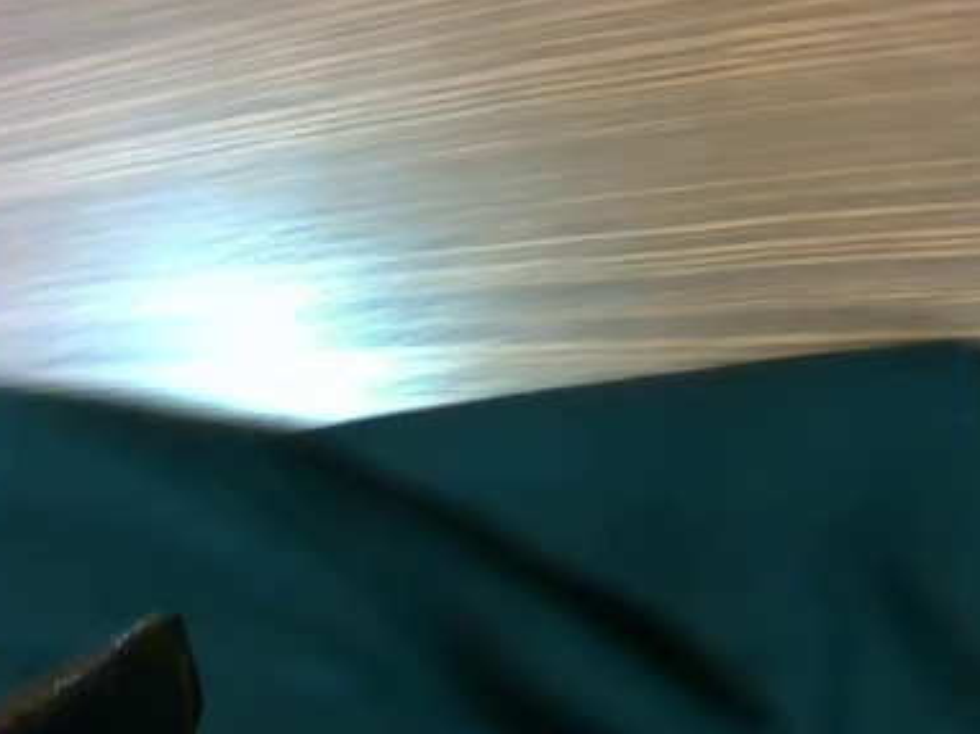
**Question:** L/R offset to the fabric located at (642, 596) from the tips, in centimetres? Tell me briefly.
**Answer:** Should be 0.6 centimeters right.

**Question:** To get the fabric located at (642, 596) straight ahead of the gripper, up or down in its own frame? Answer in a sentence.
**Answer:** It's down in the gripper's frame.

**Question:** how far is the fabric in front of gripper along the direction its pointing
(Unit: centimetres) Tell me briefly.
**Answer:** The fabric: 8.1 centimeters.

